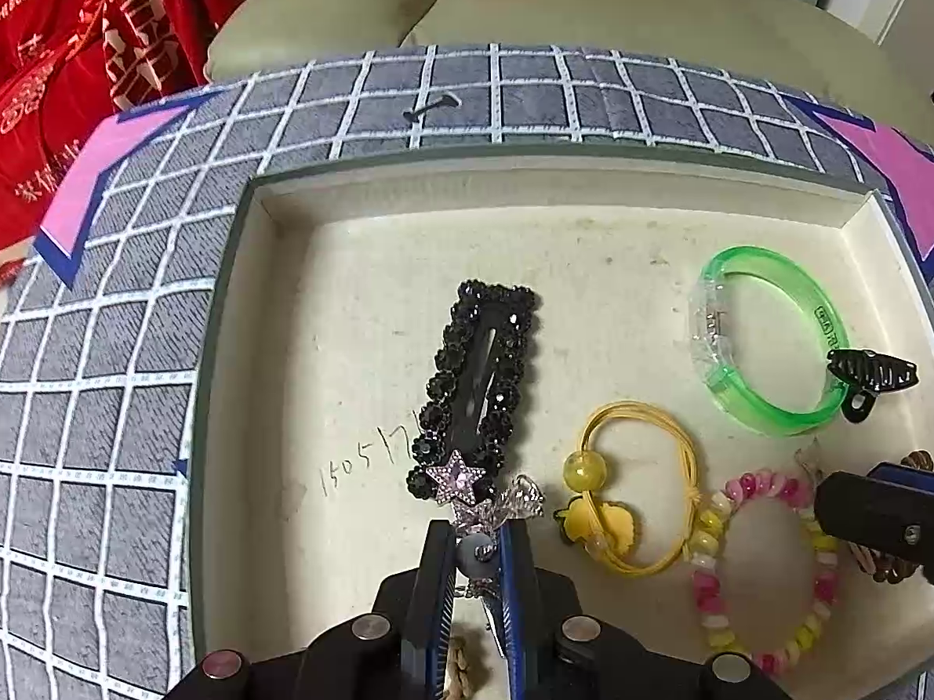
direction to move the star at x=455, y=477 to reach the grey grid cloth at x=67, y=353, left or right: left
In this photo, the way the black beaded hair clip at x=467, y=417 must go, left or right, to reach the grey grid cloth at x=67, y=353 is left.
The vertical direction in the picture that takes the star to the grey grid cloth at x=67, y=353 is up.
